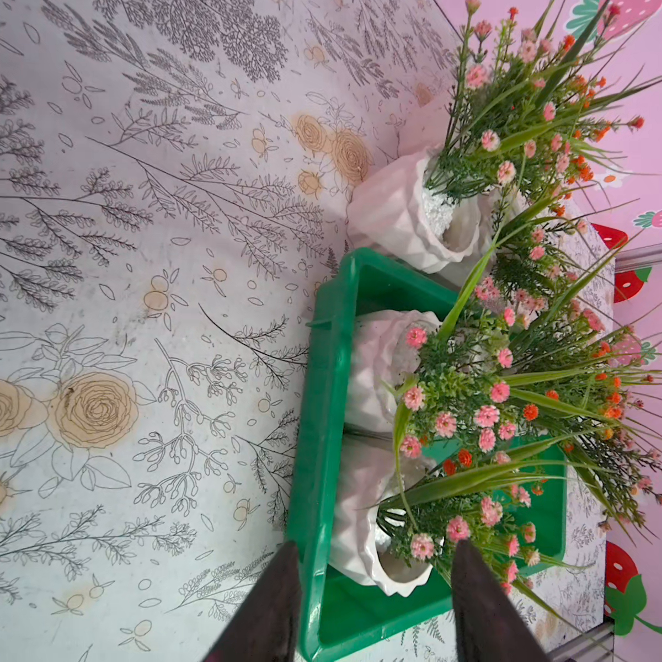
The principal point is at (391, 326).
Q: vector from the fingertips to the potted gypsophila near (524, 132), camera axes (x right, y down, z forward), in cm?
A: (8.2, -16.4, 11.9)
